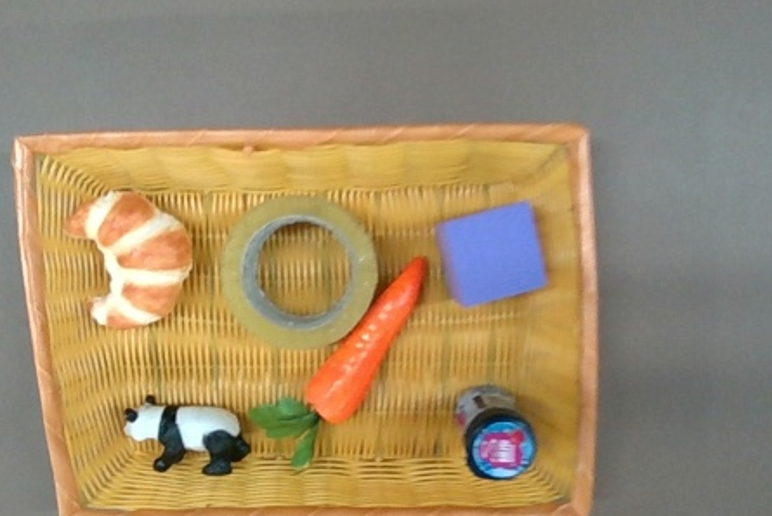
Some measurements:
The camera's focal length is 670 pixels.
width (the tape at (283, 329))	4.3 in
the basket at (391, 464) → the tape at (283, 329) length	5.7 in
